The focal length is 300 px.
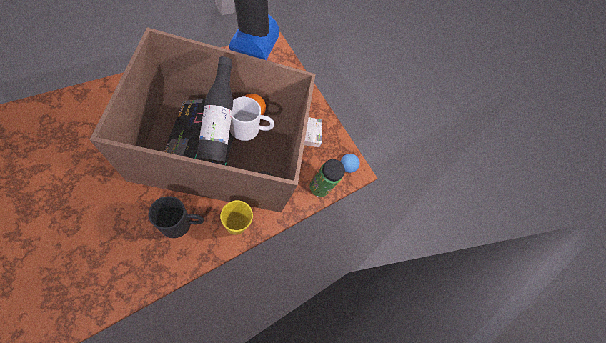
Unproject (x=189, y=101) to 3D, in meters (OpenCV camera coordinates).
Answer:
(-0.306, -0.188, 0.803)

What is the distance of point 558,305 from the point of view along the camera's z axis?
1657mm

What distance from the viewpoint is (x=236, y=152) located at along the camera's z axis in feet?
2.76

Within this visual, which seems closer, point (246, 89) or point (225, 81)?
point (225, 81)

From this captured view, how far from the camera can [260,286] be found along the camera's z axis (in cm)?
135.1

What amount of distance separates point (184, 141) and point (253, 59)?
0.862 ft

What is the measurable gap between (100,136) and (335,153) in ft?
1.97

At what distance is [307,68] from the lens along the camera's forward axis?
6.253 ft

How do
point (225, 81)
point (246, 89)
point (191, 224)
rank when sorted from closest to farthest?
point (225, 81) → point (191, 224) → point (246, 89)

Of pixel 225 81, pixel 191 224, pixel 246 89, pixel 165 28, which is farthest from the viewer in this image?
pixel 165 28

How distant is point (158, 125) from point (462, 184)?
5.644ft

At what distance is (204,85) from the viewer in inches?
32.38

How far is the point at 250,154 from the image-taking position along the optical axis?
2.787 feet

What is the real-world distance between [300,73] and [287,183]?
0.29 m

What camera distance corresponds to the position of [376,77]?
79.27 inches

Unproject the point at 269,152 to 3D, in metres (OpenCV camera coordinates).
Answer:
(-0.099, -0.055, 0.865)

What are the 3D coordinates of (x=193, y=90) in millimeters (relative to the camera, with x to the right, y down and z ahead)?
(-314, -232, 850)

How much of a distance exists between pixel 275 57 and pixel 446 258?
0.80 m

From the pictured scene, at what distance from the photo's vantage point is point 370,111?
6.197ft

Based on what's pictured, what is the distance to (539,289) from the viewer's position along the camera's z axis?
419mm

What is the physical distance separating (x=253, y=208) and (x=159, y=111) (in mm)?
386

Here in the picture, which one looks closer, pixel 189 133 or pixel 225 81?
pixel 225 81
